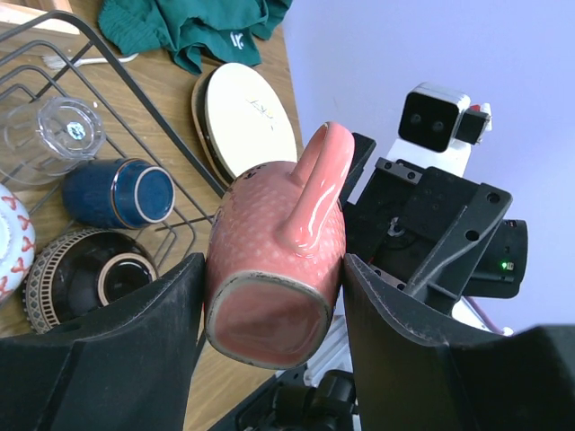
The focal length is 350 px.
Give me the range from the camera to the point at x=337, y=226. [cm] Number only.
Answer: 14.3
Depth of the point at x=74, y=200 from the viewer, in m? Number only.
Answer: 0.305
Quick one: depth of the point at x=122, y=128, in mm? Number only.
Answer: 406
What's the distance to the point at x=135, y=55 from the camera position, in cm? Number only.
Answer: 43.1
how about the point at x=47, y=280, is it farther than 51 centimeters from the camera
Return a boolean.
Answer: False
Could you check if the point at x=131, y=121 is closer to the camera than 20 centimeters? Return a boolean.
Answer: False
